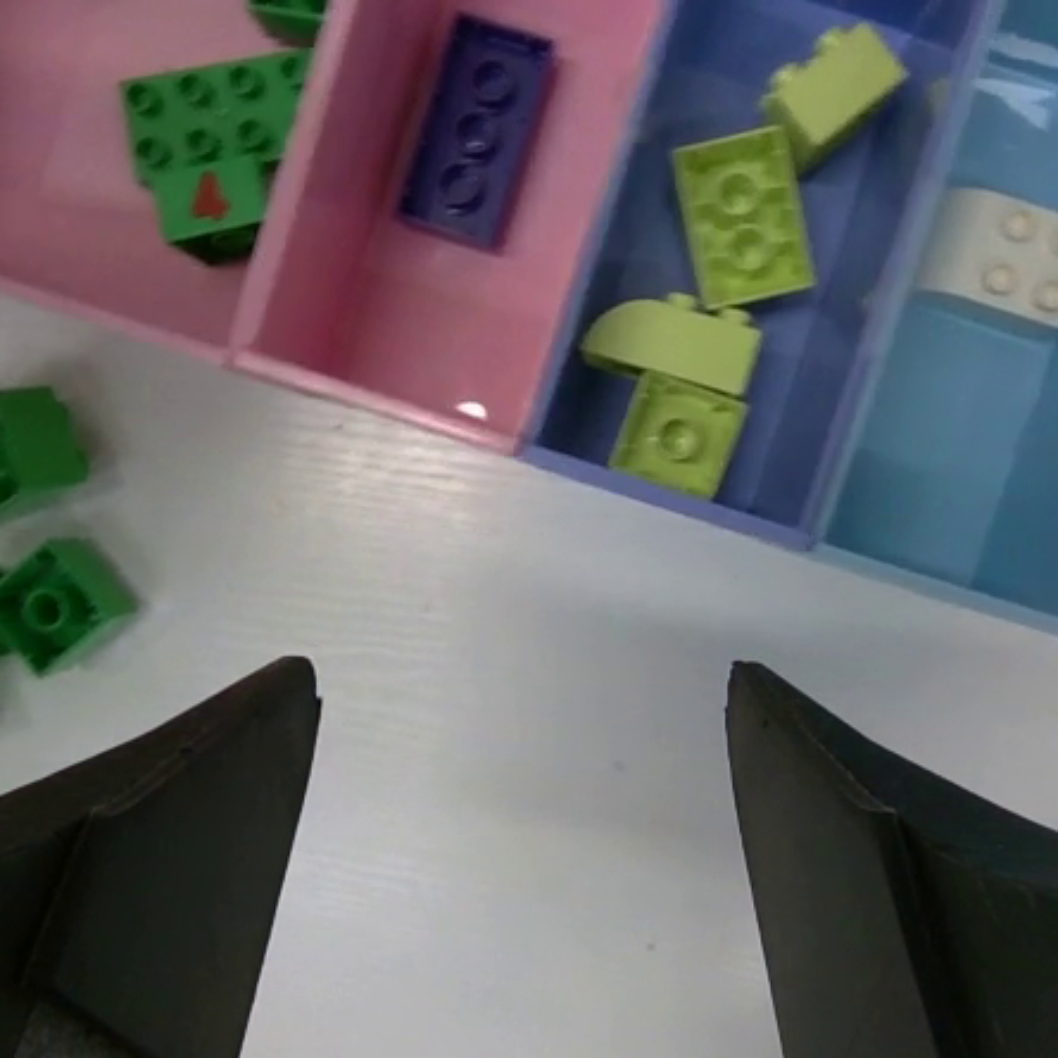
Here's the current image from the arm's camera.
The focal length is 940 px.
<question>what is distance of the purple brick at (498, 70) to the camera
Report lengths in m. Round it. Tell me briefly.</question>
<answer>From where the picture was taken, the purple brick at (498, 70) is about 0.28 metres away.</answer>
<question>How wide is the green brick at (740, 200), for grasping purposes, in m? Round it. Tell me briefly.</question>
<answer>The green brick at (740, 200) is approximately 0.03 metres in width.</answer>
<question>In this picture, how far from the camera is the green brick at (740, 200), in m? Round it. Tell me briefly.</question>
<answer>Along the camera's viewing axis, the green brick at (740, 200) is 0.27 metres out.</answer>
